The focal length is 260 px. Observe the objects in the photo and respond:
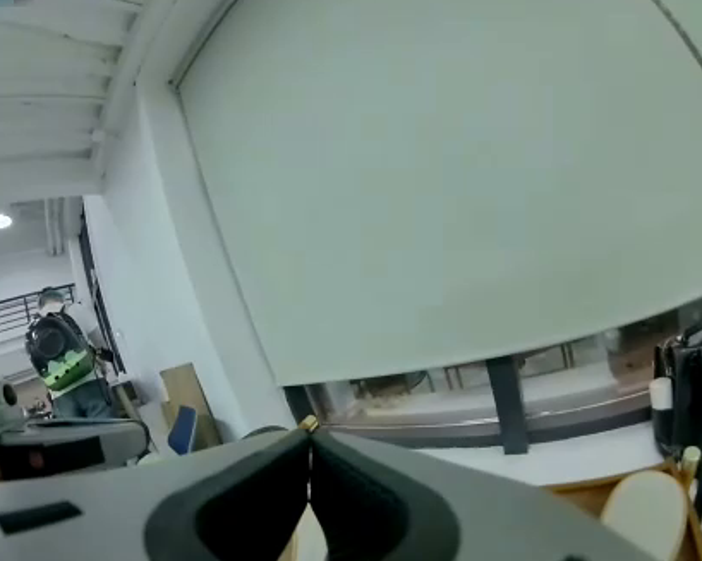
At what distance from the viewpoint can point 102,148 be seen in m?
1.432

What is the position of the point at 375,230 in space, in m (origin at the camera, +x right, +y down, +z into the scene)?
(0.072, -0.147, 0.774)

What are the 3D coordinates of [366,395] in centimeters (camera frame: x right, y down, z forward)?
(11.0, 71.5, 153.7)

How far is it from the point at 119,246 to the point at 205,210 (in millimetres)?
1117

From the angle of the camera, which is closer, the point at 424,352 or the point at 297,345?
the point at 424,352

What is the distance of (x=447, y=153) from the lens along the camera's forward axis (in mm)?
643

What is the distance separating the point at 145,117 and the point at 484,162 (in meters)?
1.559

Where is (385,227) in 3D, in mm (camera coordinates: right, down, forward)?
(101, -154, 757)

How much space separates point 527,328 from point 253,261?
99.5 cm

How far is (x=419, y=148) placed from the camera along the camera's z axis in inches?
26.52

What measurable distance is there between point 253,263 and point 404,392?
42.28 inches

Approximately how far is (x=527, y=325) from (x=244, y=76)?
1367 millimetres

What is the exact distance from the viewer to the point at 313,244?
891 millimetres

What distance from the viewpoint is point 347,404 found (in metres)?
1.451

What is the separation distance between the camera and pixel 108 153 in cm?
145.5

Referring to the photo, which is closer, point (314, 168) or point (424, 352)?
point (424, 352)

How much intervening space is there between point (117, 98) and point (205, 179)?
3.567 feet

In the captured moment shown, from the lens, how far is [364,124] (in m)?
0.733

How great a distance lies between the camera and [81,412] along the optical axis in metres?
0.946

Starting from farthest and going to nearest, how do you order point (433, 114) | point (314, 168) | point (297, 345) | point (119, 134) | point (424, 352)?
1. point (119, 134)
2. point (297, 345)
3. point (314, 168)
4. point (424, 352)
5. point (433, 114)

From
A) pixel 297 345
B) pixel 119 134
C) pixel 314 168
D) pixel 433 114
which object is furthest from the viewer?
pixel 119 134

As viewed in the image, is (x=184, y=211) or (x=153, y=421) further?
(x=153, y=421)

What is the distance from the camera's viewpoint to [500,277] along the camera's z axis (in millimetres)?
628
